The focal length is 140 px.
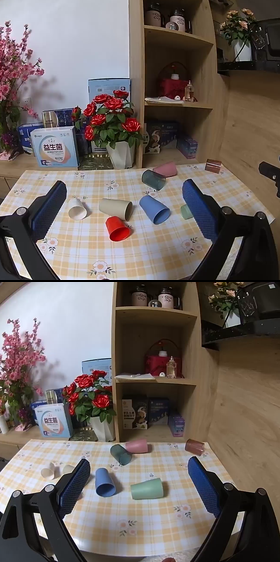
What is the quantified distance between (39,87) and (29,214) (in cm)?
112.2

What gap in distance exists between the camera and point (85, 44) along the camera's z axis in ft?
2.605

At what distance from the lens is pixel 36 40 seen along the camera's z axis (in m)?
0.679

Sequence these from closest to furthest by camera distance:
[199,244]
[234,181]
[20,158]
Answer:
[199,244]
[234,181]
[20,158]

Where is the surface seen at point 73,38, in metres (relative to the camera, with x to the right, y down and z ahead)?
(-0.450, -0.732, 0.757)

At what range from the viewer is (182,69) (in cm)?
92.1

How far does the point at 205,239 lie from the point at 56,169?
83.8cm

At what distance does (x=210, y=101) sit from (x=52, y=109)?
1.082 m

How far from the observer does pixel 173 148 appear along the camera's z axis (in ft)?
3.631

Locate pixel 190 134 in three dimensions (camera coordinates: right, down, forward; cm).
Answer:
(37.5, -3.9, 101.6)

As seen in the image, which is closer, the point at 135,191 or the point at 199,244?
the point at 199,244

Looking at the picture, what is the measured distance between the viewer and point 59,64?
80.9 cm

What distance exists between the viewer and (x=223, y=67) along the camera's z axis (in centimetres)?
61.4

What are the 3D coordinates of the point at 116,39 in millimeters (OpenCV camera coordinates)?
(-148, -711, 830)

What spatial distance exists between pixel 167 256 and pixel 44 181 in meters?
0.643

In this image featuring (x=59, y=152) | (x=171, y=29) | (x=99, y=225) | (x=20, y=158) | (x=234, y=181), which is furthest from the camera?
(x=20, y=158)

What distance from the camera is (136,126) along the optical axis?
0.633 meters

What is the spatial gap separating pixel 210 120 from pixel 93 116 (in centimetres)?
65.2

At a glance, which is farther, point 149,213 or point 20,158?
point 20,158

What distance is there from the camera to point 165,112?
1.069 meters

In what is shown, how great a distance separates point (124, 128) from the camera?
0.619 meters

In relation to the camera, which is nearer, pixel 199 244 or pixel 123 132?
pixel 199 244

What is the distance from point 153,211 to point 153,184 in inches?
7.30
